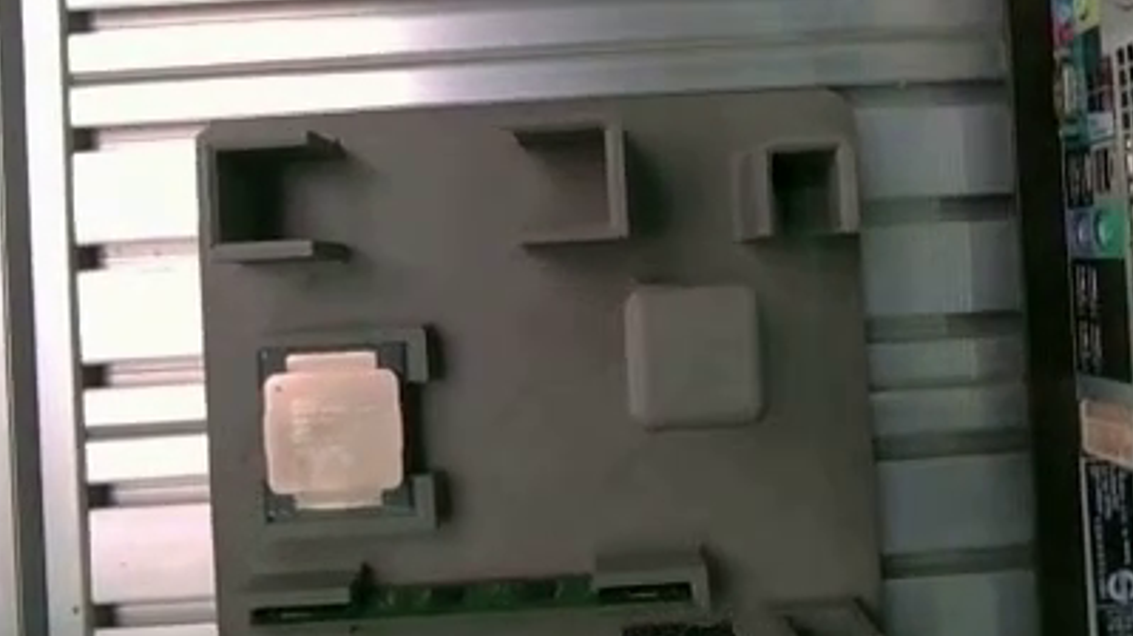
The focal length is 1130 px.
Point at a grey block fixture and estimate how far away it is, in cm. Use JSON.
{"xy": [535, 350], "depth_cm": 37.2}
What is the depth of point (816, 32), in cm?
38.4
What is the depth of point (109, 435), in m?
0.376
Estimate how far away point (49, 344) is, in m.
0.375
